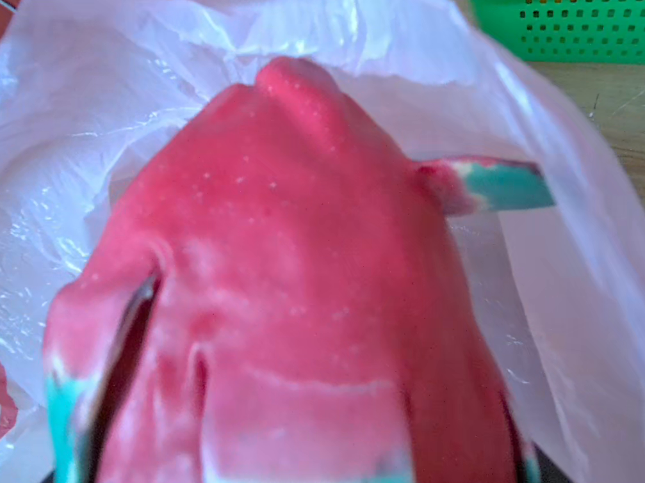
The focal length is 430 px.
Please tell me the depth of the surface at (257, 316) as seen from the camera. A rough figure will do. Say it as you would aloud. Sixty-one millimetres.
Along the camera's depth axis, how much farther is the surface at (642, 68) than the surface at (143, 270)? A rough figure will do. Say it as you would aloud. Two hundred five millimetres.
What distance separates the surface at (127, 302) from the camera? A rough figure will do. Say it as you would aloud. Sixty-three millimetres.
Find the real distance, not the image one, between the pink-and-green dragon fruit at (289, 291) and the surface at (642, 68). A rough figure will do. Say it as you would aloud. Three hundred eleven millimetres.
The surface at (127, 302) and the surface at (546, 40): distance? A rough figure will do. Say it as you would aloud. Two hundred ninety-two millimetres.
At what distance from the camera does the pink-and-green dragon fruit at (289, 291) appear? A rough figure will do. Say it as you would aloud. Sixty-two millimetres.
